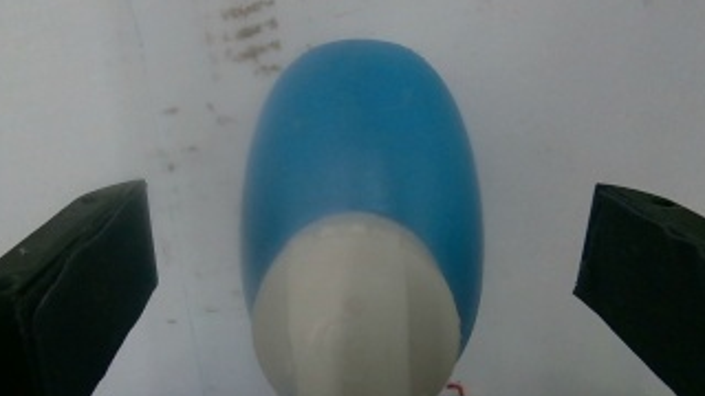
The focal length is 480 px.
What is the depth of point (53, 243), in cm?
7.2
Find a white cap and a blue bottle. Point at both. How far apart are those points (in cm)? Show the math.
White cap: at (353, 309), depth ≈ 6.9 cm
Blue bottle: at (364, 223), depth ≈ 7.8 cm
Difference in the image plane ≈ 1.2 cm
Depth difference = 7.8 − 6.9 = 0.9 cm
Straight-line distance = √(difference in the image plane² + depth difference²) = √(1.2² + 0.9²) = 1.5 cm
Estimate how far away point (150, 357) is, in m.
0.292
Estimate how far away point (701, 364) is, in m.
0.068
